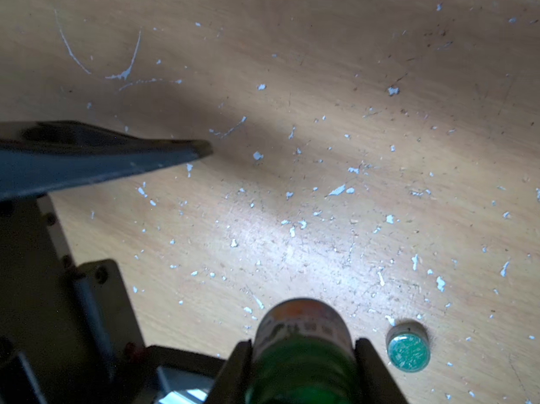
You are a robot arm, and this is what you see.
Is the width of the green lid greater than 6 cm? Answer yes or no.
no

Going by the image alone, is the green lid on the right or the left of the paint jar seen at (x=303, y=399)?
right

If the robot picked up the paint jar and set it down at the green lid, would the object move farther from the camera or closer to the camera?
farther

